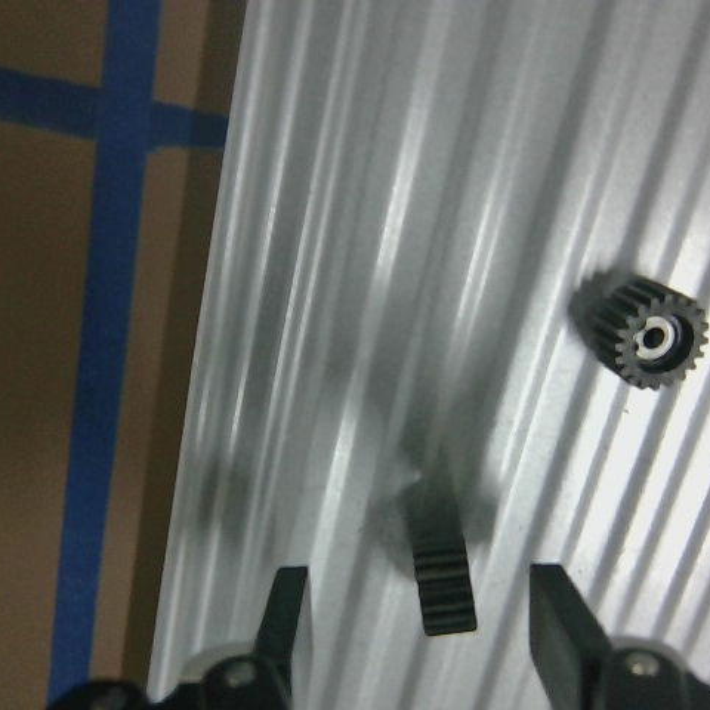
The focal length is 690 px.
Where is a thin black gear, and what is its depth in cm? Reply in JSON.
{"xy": [443, 561], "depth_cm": 15.3}
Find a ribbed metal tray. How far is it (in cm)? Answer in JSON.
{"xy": [336, 224], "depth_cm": 14.2}
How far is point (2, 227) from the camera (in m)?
0.140
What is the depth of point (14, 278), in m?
0.144
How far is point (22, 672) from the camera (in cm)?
17.4
